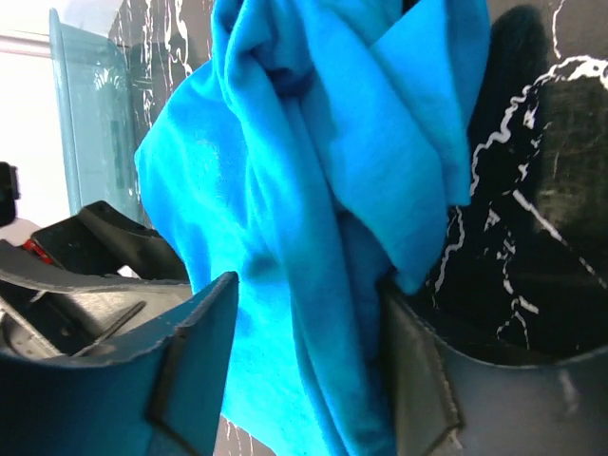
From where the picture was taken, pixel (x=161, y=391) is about 2.9 inches away.
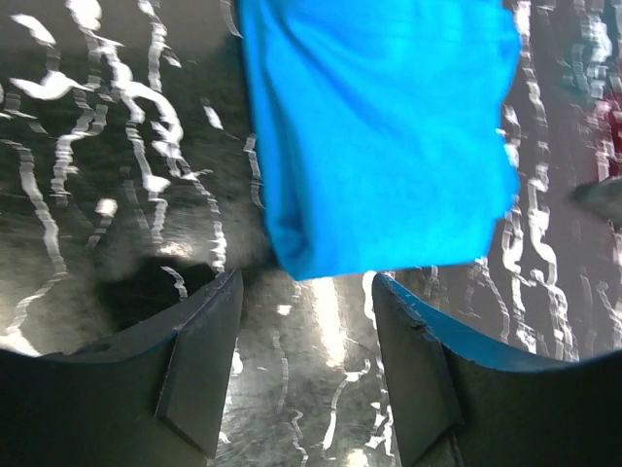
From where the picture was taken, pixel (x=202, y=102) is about 6.6 inches away.
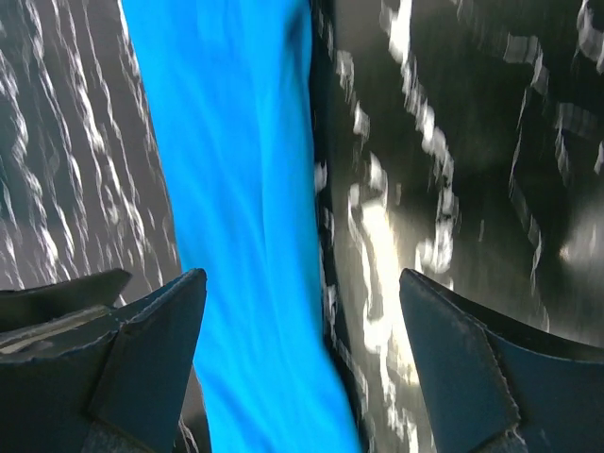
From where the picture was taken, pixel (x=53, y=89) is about 15.8 inches away.
